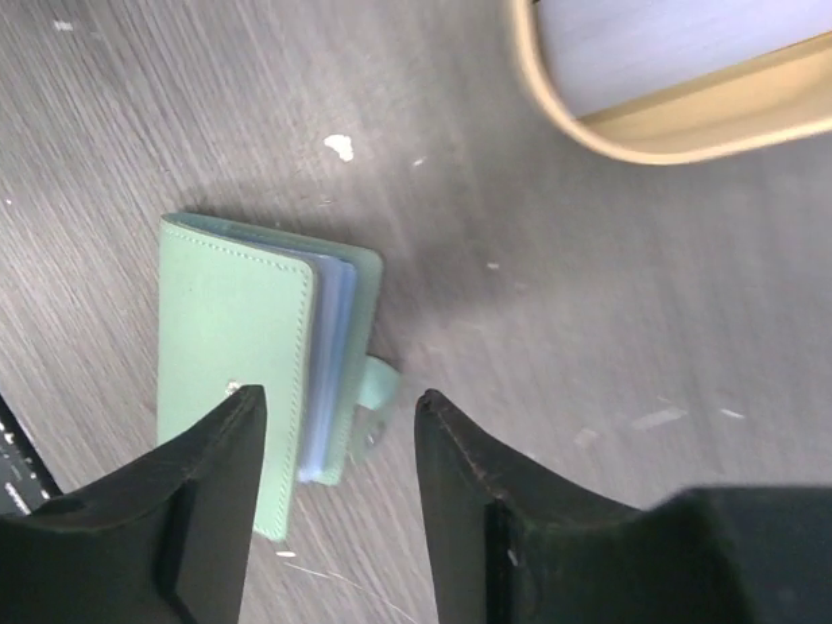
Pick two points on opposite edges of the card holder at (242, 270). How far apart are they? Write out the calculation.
Actual size ≈ 11.1 cm
Edges: (276, 539), (280, 232)
Size in the image = √((280 − 276)² + (539 − 232)²) = 307 px
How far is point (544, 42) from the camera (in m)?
0.161
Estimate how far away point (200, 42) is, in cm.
19.7
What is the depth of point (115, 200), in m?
0.223
